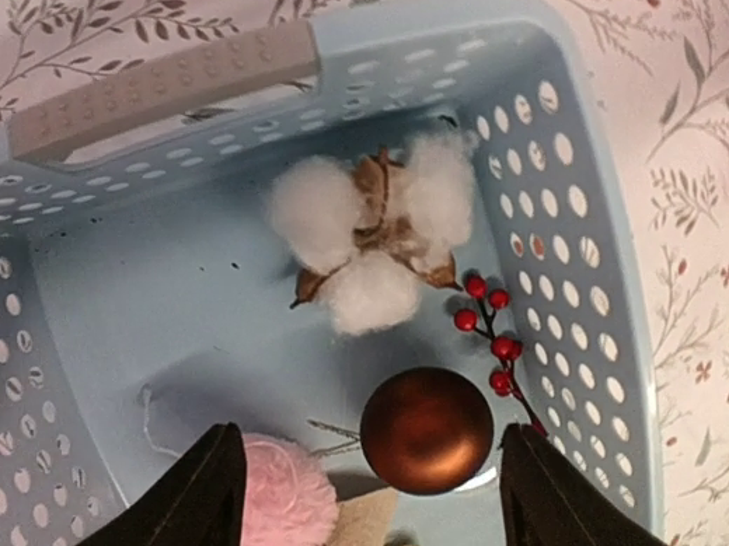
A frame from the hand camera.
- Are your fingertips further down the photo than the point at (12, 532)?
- No.
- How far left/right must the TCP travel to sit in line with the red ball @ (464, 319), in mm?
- Around 36 millimetres to the right.
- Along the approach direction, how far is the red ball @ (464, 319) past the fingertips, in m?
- 0.083 metres from the fingertips.
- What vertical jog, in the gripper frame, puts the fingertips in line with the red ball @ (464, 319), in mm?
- You'd move 31 millimetres down.
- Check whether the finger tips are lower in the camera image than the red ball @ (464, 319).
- Yes.
